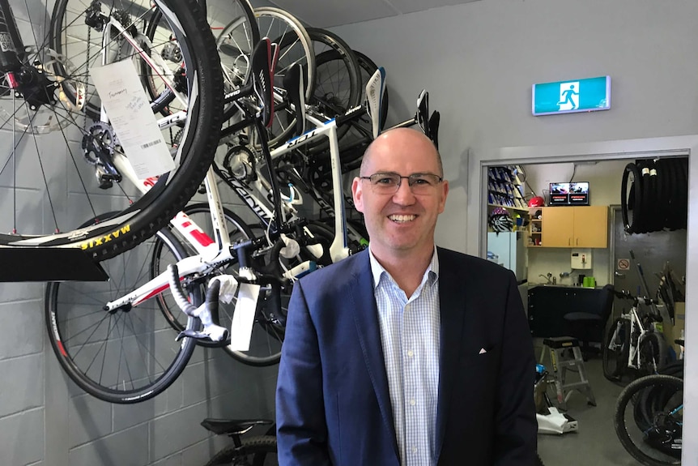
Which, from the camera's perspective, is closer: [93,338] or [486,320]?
[486,320]

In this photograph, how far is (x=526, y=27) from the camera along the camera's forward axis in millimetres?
2957

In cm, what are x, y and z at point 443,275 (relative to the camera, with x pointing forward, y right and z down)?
(113, 23, 10)

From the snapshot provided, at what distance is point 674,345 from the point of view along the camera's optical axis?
4.95 metres

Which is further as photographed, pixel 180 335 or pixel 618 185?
pixel 618 185

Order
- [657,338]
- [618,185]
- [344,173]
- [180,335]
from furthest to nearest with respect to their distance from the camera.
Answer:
1. [618,185]
2. [657,338]
3. [344,173]
4. [180,335]

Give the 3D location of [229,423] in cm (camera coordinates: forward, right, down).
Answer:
(220, -57, 91)

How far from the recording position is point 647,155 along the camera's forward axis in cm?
273

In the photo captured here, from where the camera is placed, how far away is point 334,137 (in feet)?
6.80

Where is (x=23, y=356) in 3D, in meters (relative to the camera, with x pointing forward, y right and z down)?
(1.80, -1.27, 0.49)

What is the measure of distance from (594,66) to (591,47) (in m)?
0.12

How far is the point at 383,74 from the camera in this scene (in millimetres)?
2195

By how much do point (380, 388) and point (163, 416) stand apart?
1.81m

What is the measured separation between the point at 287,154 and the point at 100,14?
3.53 feet

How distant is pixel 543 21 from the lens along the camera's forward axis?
9.57 feet

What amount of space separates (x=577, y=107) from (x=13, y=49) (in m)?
2.81

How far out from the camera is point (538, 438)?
3.99 m

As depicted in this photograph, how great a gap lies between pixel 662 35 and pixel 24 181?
3.34 meters

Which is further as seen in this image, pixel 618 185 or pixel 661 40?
pixel 618 185

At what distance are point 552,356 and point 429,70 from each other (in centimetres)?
332

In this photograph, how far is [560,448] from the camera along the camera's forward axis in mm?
3855

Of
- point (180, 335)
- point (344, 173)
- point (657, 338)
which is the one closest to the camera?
point (180, 335)

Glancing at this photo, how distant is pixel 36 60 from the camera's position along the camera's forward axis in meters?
1.31
